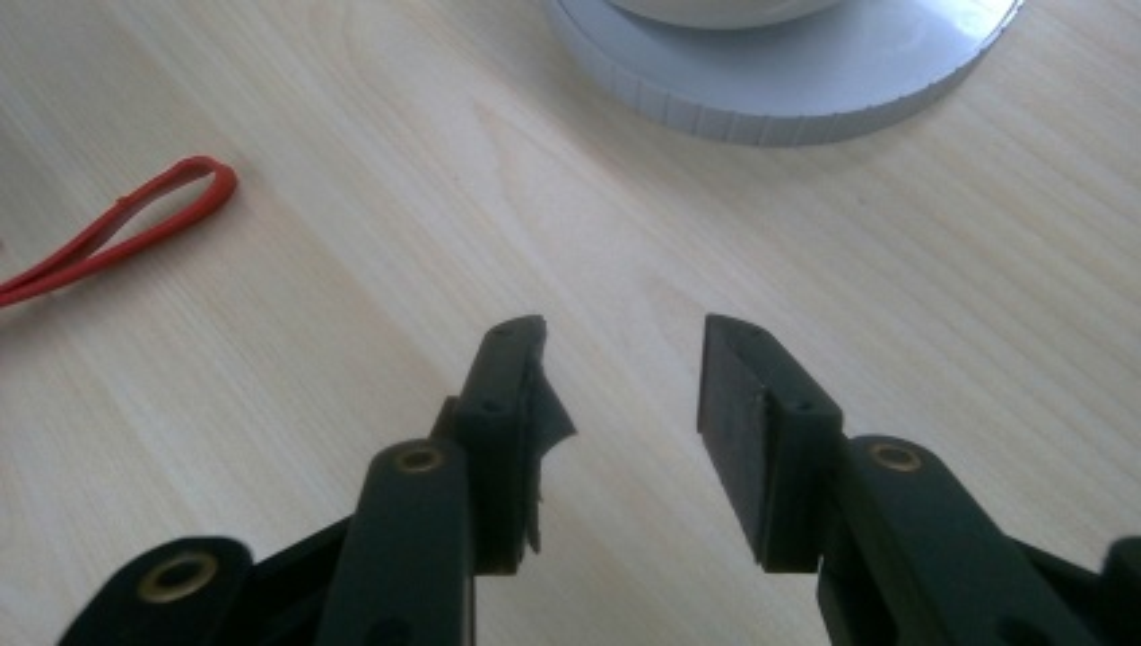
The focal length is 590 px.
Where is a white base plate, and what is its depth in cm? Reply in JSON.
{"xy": [814, 79], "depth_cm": 17.3}
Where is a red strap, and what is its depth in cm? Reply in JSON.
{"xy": [74, 262], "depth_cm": 19.0}
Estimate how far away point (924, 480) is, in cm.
6.5
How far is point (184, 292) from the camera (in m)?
0.187
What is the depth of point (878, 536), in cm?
6.0
